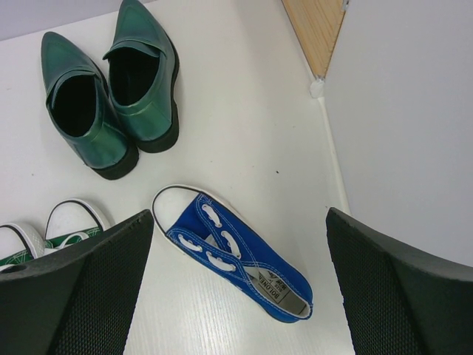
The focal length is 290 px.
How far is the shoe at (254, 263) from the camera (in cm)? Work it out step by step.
Real span: about 24.2 cm
Endpoints: (157, 193), (312, 305)
Span in pixels = sqrt((312 - 157)^2 + (305 - 193)^2) = 191 px
Distance from the camera = focal length * real span / span in pixels = 290 * 24.2 / 191 = 36.7 cm
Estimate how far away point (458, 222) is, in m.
0.208
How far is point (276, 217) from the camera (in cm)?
41.9
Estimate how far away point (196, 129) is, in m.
0.474
